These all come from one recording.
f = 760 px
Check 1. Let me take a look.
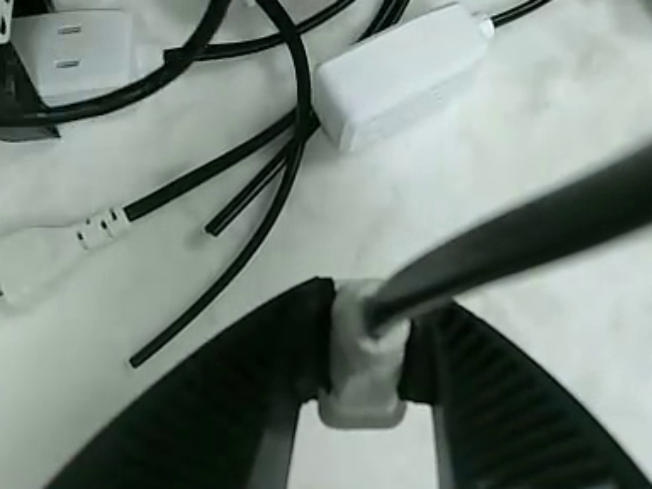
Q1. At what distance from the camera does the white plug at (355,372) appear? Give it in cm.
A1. It's roughly 12.5 centimetres from the lens.

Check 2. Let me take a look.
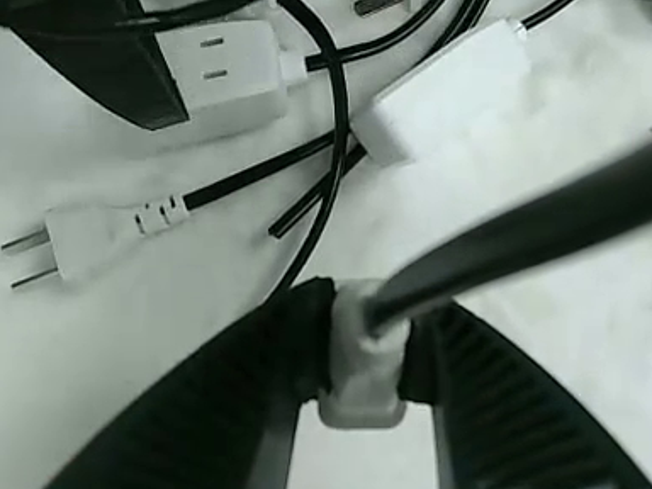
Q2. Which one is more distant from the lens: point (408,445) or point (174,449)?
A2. That's point (408,445).

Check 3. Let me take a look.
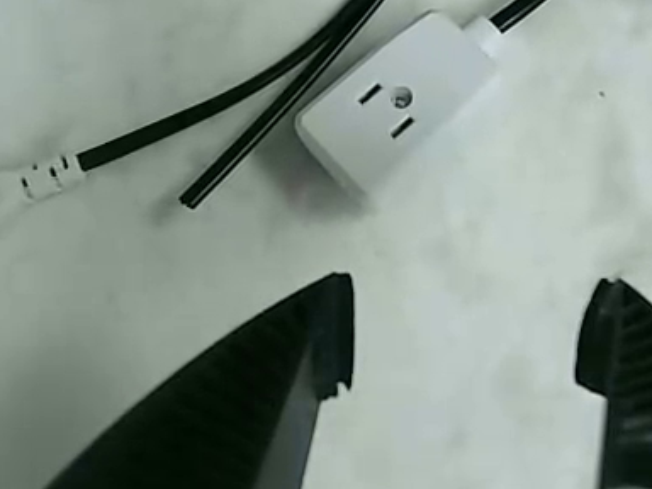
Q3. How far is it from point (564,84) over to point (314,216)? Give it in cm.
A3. Best guess: 7.7 centimetres.

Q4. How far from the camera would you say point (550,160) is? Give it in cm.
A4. Around 20.0 centimetres.

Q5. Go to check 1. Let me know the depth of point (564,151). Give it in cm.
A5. About 22.2 centimetres from the camera.

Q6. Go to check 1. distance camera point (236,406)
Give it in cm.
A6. Point (236,406) sits about 10.1 centimetres away.

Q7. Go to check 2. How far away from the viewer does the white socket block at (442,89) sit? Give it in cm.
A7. Somewhere near 20.1 centimetres.

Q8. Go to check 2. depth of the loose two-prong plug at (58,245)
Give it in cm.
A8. Somewhere near 23.0 centimetres.

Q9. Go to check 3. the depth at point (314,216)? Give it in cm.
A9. About 20.4 centimetres from the camera.

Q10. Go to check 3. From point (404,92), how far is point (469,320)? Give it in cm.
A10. approx 6.1 centimetres

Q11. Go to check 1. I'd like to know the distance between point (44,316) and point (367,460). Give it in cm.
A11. It's about 10.2 centimetres.

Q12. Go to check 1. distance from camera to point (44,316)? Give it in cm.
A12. The camera is 23.4 centimetres from point (44,316).

